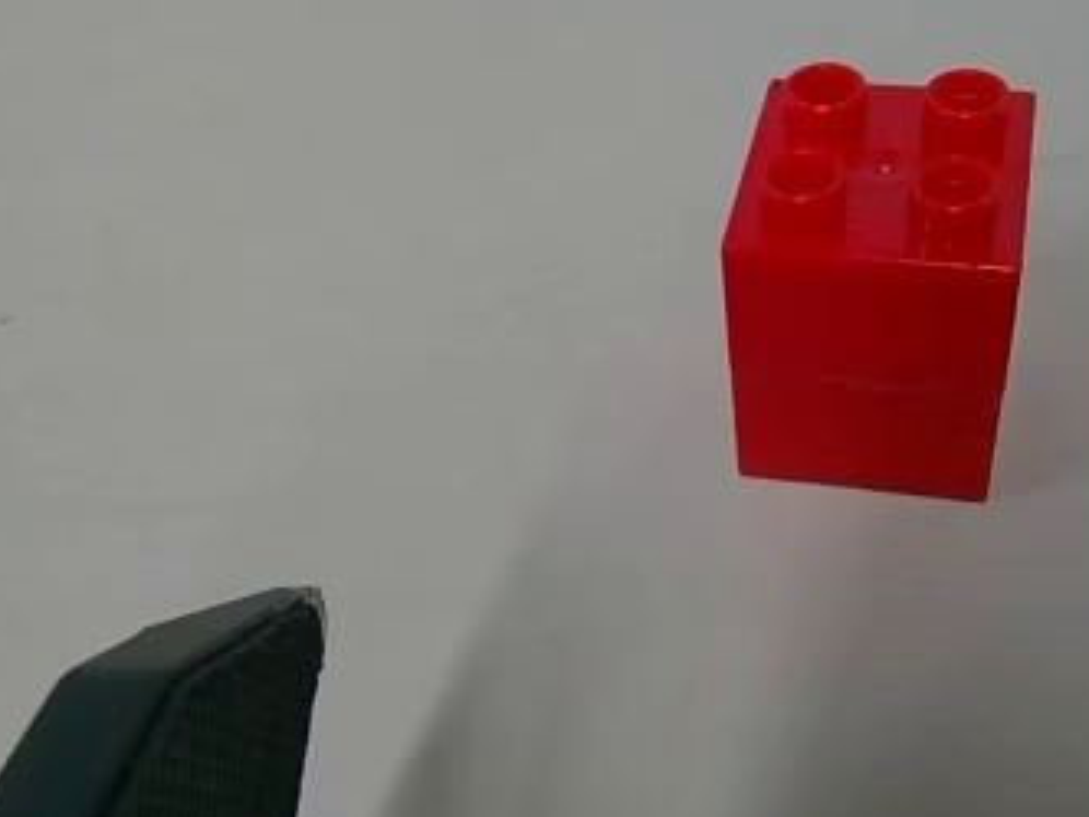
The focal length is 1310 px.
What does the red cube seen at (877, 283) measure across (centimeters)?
Something like 2.7 centimeters.
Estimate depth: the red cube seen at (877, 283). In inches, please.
It's roughly 4.7 inches from the lens.
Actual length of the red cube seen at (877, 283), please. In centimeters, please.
I'd put the red cube seen at (877, 283) at 4.2 centimeters.
